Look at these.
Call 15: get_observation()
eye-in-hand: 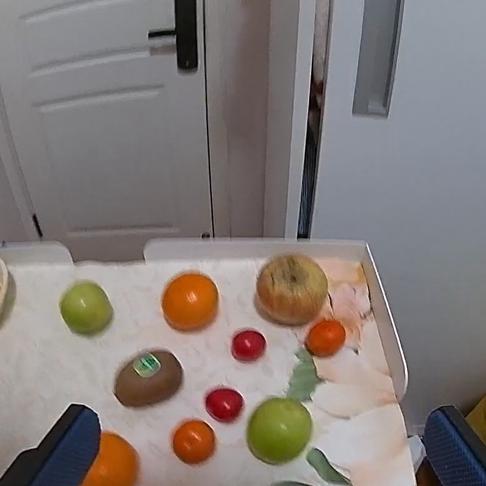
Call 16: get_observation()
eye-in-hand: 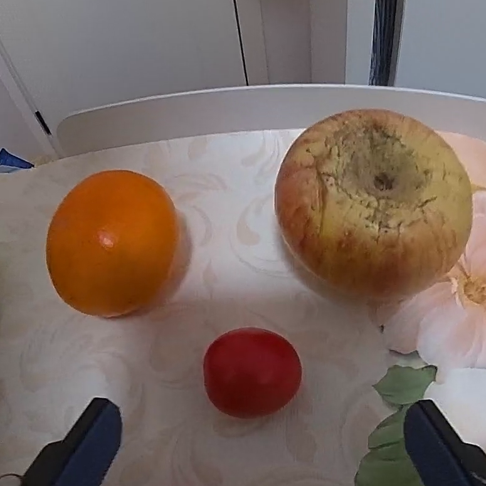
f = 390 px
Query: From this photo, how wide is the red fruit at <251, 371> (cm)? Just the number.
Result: 3.3
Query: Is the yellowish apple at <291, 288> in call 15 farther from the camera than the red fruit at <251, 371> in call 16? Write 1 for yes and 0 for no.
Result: 1
